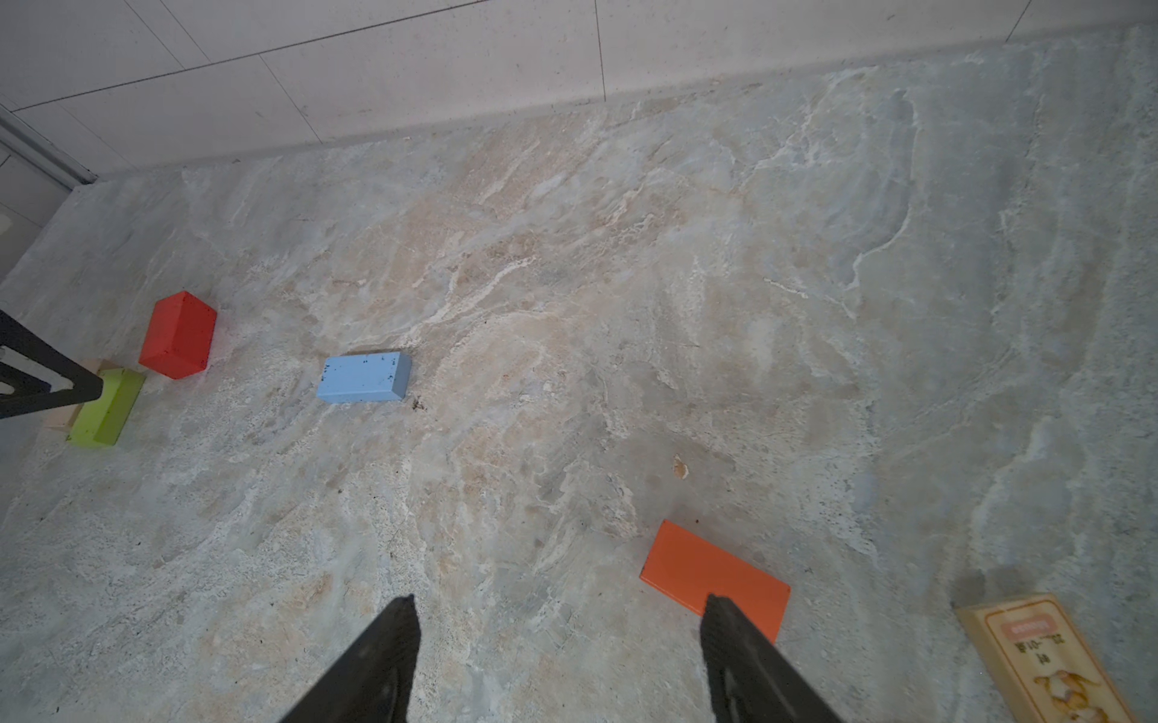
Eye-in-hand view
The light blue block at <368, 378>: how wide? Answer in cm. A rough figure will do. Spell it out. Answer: Three centimetres.
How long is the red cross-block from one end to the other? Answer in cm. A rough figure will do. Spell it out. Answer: Seven centimetres.
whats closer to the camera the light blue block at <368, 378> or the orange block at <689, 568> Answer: The orange block.
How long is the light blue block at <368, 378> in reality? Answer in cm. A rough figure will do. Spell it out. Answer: Six centimetres.
